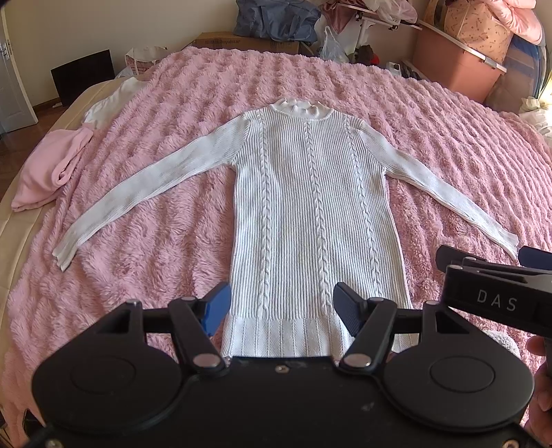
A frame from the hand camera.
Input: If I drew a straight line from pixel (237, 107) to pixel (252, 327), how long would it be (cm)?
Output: 53.6 centimeters
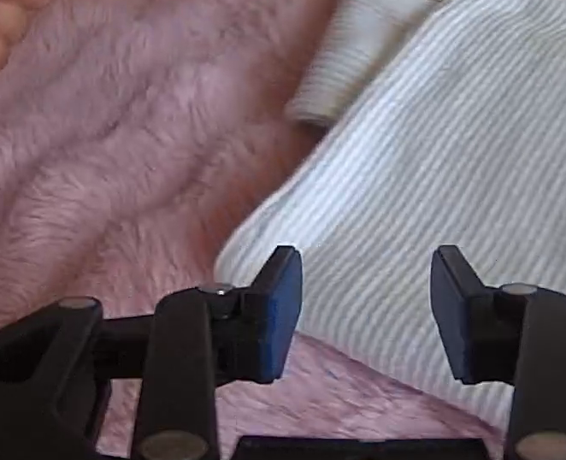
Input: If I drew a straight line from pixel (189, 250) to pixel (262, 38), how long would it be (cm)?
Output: 13.6 centimeters
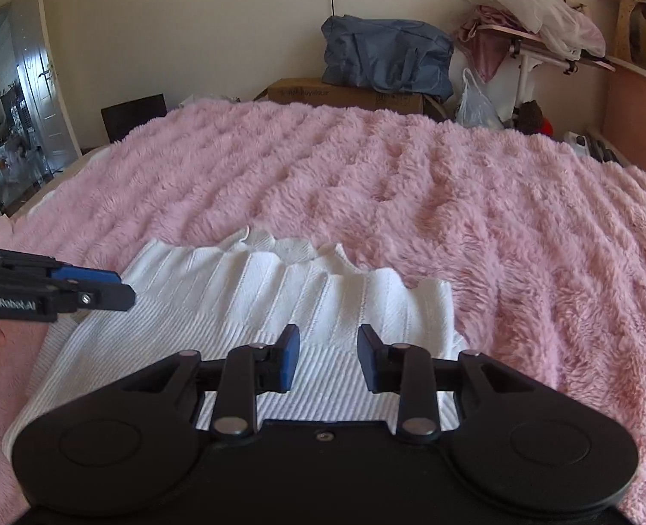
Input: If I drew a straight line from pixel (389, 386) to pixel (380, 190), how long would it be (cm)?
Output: 30.9 centimeters
